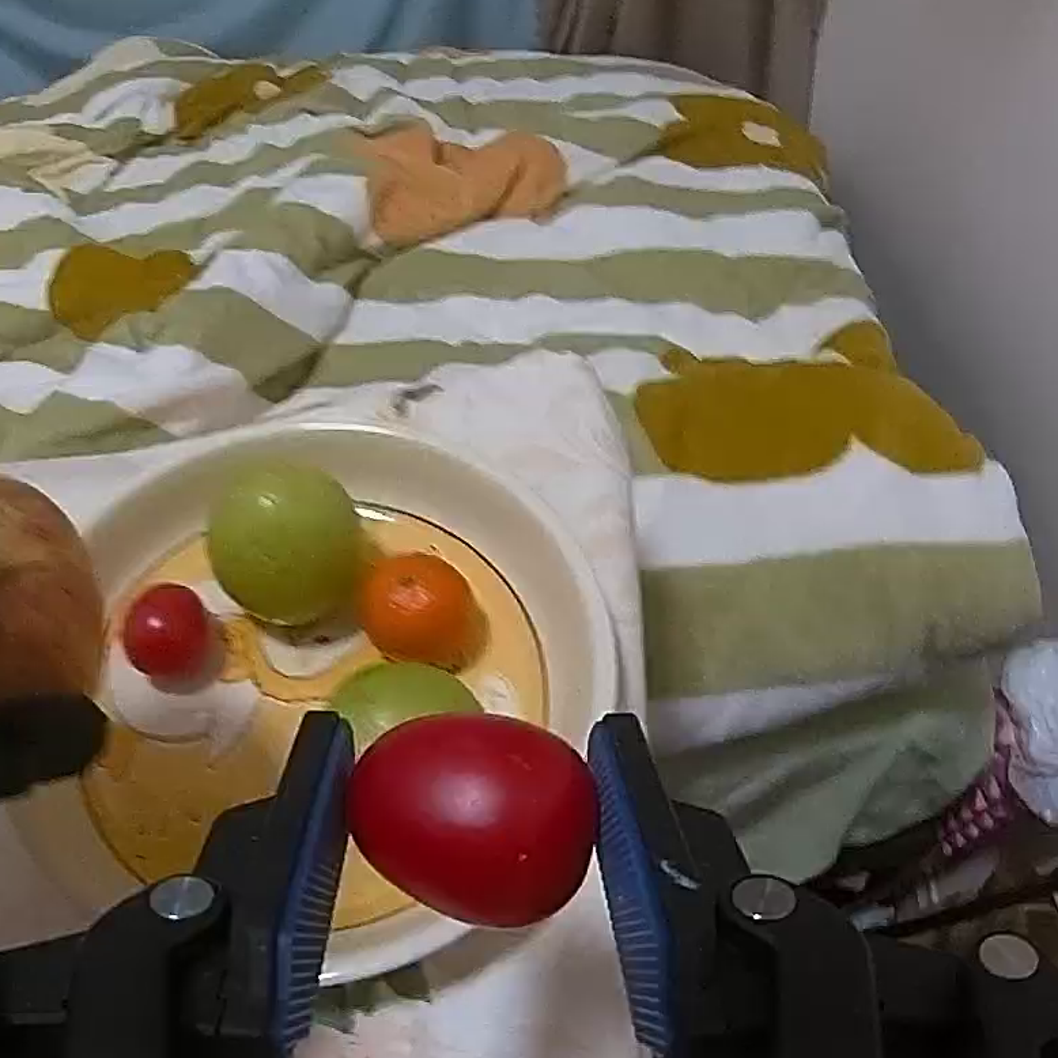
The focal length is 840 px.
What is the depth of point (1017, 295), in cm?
66.0
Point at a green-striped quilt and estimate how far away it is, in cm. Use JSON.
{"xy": [837, 531], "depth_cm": 43.3}
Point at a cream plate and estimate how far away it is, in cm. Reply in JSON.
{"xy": [390, 469], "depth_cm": 30.7}
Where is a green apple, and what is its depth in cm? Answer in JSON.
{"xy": [284, 537], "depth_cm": 25.9}
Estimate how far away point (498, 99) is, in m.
0.96
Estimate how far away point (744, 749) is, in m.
0.48
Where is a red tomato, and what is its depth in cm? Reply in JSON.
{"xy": [473, 813], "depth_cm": 10.0}
